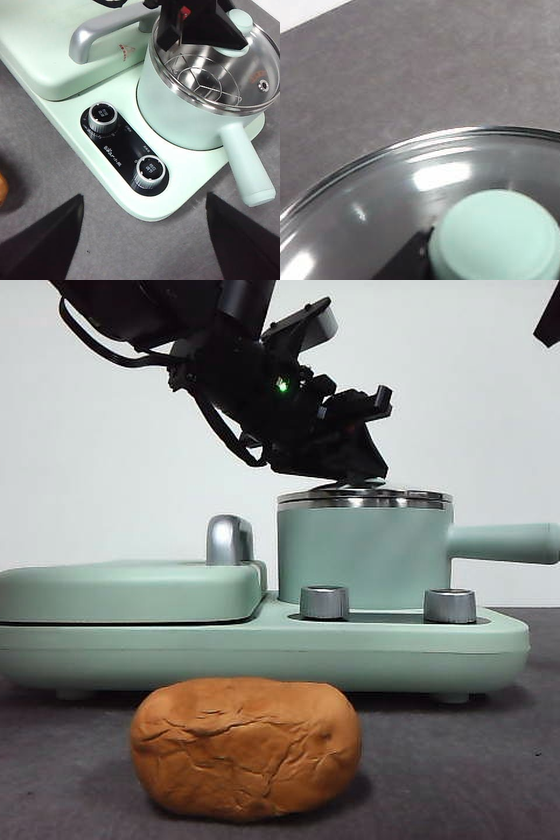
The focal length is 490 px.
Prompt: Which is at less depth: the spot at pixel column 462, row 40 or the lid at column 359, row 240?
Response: lid at column 359, row 240

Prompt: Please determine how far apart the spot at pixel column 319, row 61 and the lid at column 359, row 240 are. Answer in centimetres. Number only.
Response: 33.7

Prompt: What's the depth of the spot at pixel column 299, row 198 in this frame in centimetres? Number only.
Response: 17.9

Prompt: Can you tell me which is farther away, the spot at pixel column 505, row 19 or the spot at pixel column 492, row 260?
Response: spot at pixel column 505, row 19

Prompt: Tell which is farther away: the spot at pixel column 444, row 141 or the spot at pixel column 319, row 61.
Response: spot at pixel column 319, row 61

